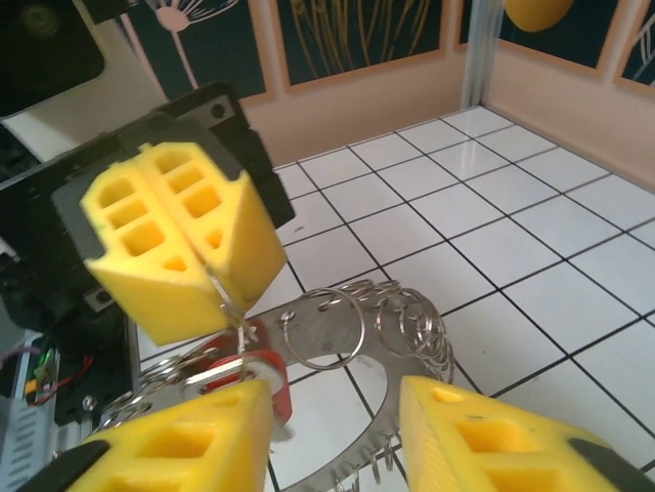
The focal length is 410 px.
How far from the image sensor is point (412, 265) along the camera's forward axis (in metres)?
0.504

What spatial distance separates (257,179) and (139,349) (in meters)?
0.358

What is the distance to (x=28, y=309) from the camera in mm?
353

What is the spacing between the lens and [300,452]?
0.352 metres

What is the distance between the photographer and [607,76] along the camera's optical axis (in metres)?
0.607

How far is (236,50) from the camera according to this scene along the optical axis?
2.082 ft

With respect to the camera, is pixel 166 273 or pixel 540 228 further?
pixel 540 228

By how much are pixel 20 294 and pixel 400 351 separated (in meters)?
0.366

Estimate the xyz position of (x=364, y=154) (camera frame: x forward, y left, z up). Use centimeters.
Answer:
(72.1, -6.7, 17.1)

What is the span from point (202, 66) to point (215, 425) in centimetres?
66.4

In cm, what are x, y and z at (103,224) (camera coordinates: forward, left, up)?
(11.2, 6.2, 0.7)

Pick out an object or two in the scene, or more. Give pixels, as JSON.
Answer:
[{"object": "flat grey ring", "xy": [324, 330]}, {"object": "red-headed key", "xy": [274, 382]}]

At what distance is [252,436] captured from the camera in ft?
0.248

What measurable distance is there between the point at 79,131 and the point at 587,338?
18.01 inches

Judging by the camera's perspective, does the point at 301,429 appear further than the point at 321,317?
Yes

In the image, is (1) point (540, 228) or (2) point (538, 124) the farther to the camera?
(2) point (538, 124)

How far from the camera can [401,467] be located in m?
0.334

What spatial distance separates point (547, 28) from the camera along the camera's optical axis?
2.201ft
